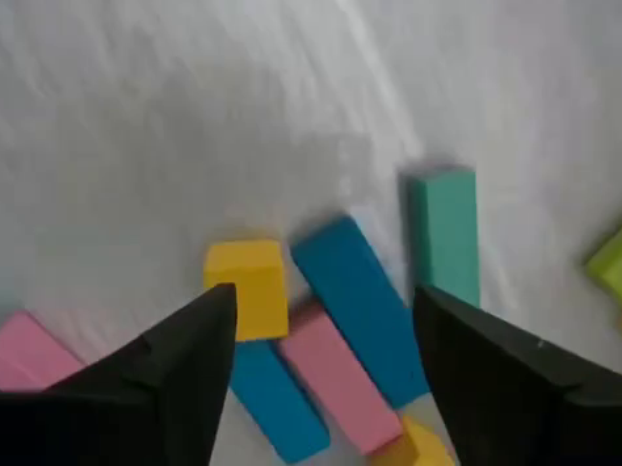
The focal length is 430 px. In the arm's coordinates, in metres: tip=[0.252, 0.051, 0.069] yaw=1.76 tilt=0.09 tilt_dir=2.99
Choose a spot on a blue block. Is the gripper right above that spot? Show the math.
Blue block: pixel (335, 257)
Going straight down, the gripper lands at: (306, 220)
Offset right in the picture ≈ 0.011 m
Offset up in the picture ≈ -0.013 m
Picture right, in the arm's axes = (cos(yaw), sin(yaw)) = (cos(1.76), sin(1.76)) = (-0.188, 0.982)
Picture up, in the arm's axes = (-sin(yaw), cos(yaw)) = (-0.982, -0.188)
Move = offset right · picture right + offset up · picture up = 0.011 · (-0.188, 0.982) + (-0.013) · (-0.982, -0.188) = (0.011, 0.013) m
New position = tip + move = (0.252, 0.051) + (0.011, 0.013) = (0.263, 0.064) m
Distance to move = √(0.011² + 0.013²) = 0.017 m
Lined up (within 0.02 m)? 0.017 < 0.02, so yes
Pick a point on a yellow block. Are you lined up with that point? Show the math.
Yellow block: pixel (244, 264)
Going straight down, the gripper lands at: (306, 220)
Offset right in the picture ≈ -0.026 m
Offset up in the picture ≈ -0.009 m
Picture right, in the arm's axes = (cos(yaw), sin(yaw)) = (cos(1.76), sin(1.76)) = (-0.188, 0.982)
Picture up, in the arm's axes = (-sin(yaw), cos(yaw)) = (-0.982, -0.188)
Move = offset right · picture right + offset up · picture up = -0.026 · (-0.188, 0.982) + (-0.009) · (-0.982, -0.188) = (0.014, -0.024) m
New position = tip + move = (0.252, 0.051) + (0.014, -0.024) = (0.266, 0.027) m
Distance to move = √(0.014² + (-0.024)²) = 0.028 m
Lined up (within 0.02 m)? 0.028 ≥ 0.02, so no
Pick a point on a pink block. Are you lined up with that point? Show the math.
Pink block: pixel (315, 349)
Going straight down, the gripper lands at: (306, 220)
Offset right in the picture ≈ 0.004 m
Offset up in the picture ≈ -0.056 m
Picture right, in the arm's axes = (cos(yaw), sin(yaw)) = (cos(1.76), sin(1.76)) = (-0.188, 0.982)
Picture up, in the arm's axes = (-sin(yaw), cos(yaw)) = (-0.982, -0.188)
Move = offset right · picture right + offset up · picture up = 0.004 · (-0.188, 0.982) + (-0.056) · (-0.982, -0.188) = (0.054, 0.014) m
New position = tip + move = (0.252, 0.051) + (0.054, 0.014) = (0.306, 0.065) m
Distance to move = √(0.054² + 0.014²) = 0.056 m
Lined up (within 0.02 m)? 0.056 ≥ 0.02, so no
